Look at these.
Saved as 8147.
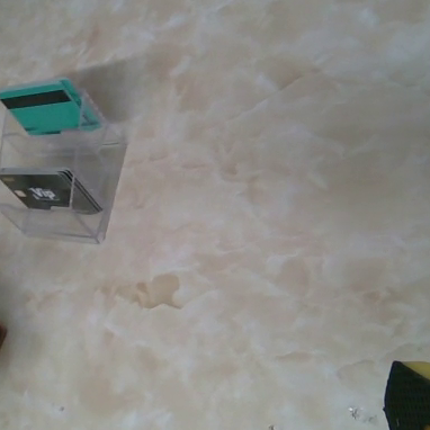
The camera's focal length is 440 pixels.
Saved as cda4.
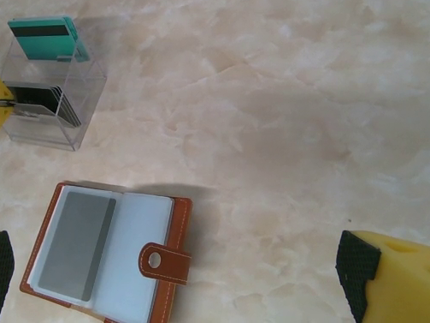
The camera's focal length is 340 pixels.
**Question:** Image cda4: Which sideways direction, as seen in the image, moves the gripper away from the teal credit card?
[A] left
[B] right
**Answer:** B

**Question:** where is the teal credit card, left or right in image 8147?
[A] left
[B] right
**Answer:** A

